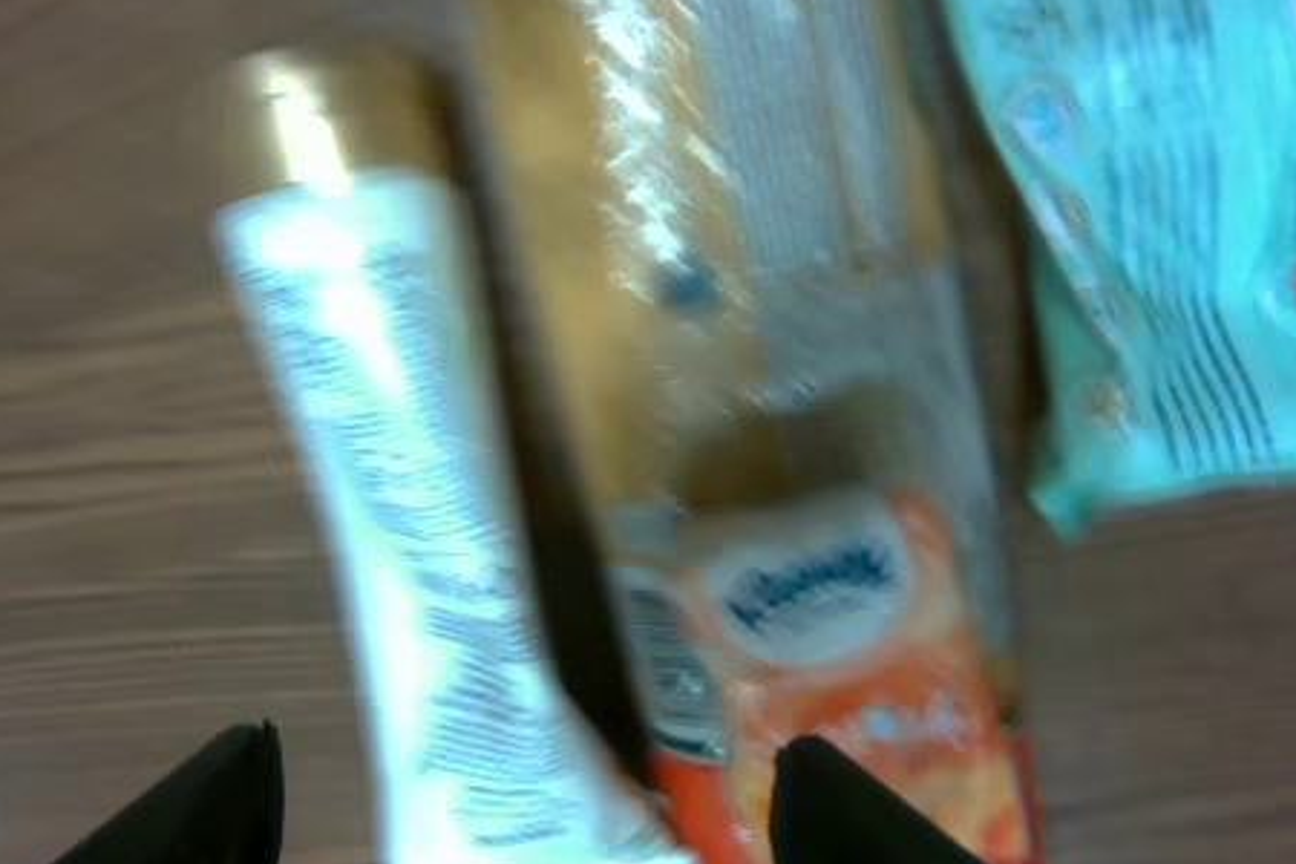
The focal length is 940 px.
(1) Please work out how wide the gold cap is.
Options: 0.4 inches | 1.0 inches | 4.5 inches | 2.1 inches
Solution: 1.0 inches
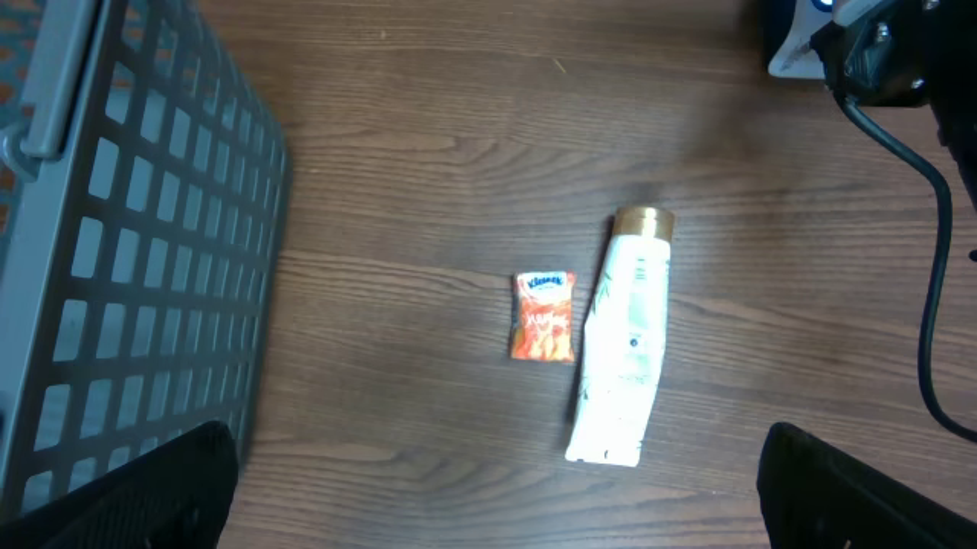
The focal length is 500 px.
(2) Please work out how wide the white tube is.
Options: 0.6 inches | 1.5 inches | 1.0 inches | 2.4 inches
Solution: 2.4 inches
